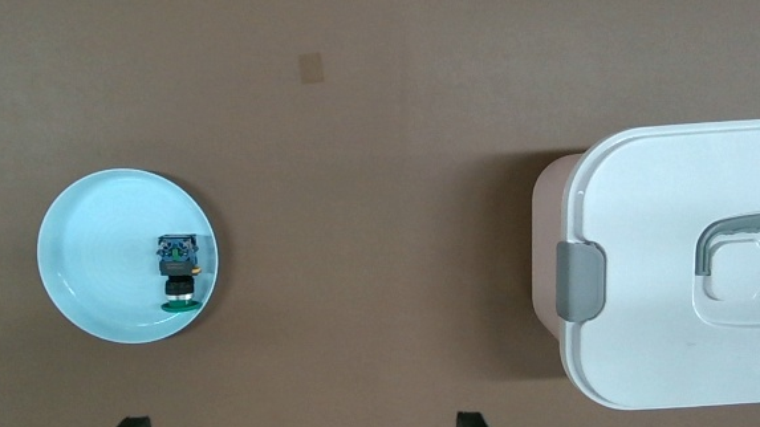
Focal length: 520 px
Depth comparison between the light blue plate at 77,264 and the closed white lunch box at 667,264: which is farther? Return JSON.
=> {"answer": "light blue plate"}
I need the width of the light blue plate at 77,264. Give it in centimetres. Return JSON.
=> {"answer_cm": 18.5}
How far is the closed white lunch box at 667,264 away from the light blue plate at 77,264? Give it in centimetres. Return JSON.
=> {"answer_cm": 55.6}
